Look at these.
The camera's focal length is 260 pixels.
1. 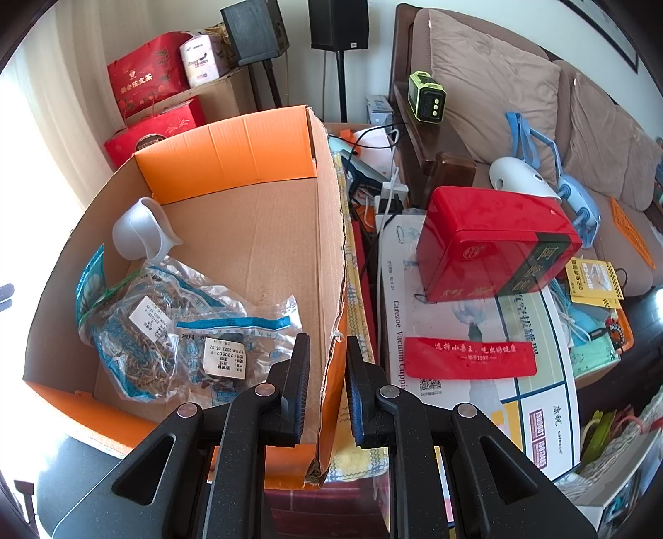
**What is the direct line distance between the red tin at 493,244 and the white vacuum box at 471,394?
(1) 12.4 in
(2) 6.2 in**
2

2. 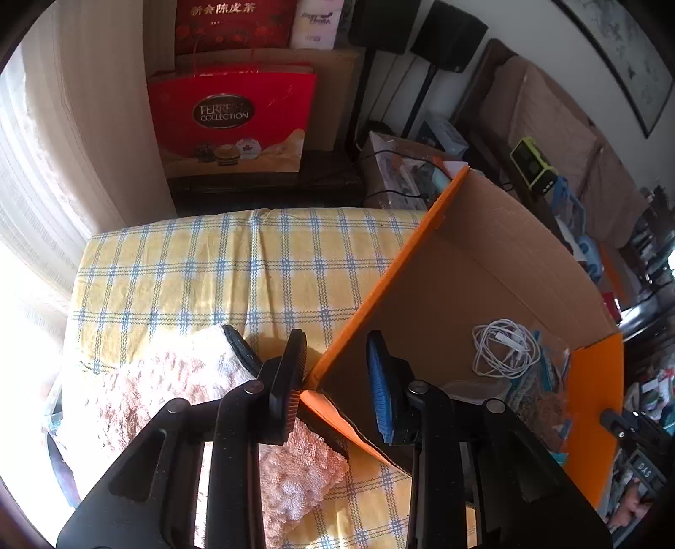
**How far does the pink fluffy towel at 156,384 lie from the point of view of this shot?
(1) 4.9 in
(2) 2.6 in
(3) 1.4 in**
1

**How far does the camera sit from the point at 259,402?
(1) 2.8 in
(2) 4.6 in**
1

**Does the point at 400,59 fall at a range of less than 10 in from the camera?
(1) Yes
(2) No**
2

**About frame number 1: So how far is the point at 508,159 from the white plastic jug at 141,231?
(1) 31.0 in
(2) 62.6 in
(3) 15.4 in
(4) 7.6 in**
1

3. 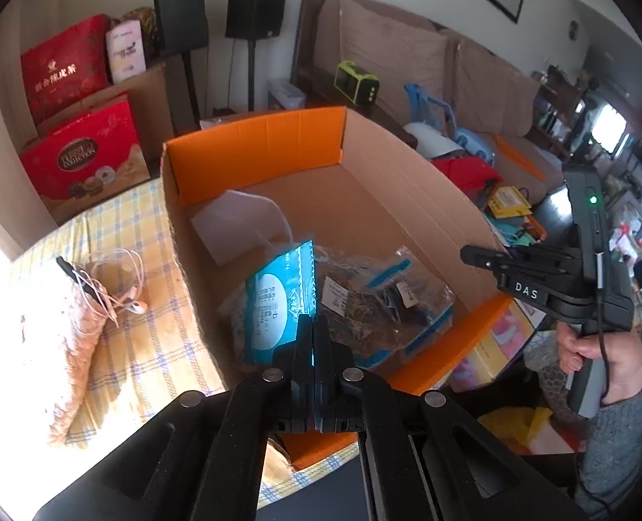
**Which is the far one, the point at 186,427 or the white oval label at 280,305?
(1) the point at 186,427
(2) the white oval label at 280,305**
2

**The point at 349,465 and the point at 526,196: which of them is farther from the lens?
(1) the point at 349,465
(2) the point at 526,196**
2

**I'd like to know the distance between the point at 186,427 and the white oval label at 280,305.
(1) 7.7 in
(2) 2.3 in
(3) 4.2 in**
3

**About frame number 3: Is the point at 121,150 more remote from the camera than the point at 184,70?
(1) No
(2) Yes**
1

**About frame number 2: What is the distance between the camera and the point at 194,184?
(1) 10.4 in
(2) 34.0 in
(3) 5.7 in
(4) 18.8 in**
4

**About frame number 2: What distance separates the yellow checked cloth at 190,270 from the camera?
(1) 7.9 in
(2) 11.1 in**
1

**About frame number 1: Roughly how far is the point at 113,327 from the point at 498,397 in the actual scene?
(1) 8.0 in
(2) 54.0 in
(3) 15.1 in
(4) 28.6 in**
3

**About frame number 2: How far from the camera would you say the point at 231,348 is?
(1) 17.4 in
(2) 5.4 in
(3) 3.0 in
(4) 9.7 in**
2

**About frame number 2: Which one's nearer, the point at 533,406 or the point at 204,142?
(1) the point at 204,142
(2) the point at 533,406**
2

